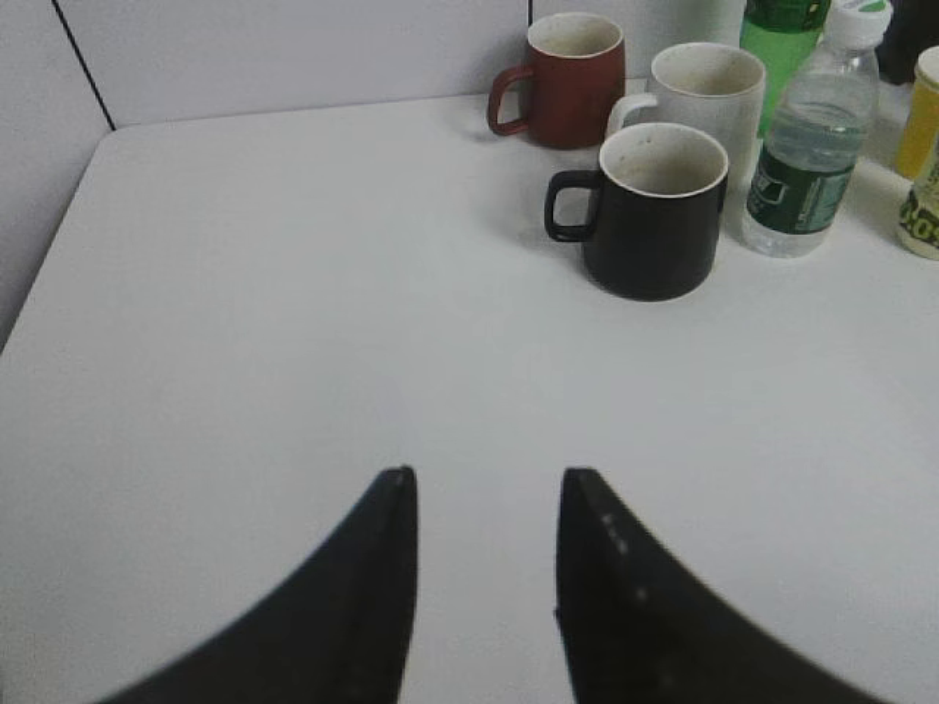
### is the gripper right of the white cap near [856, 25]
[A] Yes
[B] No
[B]

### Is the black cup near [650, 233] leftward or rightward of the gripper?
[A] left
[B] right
[B]

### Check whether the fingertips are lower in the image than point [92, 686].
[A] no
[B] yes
[A]

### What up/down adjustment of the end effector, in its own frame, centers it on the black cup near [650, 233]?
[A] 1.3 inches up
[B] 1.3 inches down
[B]

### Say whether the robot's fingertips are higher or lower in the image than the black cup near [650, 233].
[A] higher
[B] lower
[B]

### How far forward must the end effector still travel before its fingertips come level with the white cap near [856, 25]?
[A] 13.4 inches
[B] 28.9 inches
[A]

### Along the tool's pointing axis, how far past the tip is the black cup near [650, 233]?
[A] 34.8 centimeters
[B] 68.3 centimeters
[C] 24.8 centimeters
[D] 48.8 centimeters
[A]

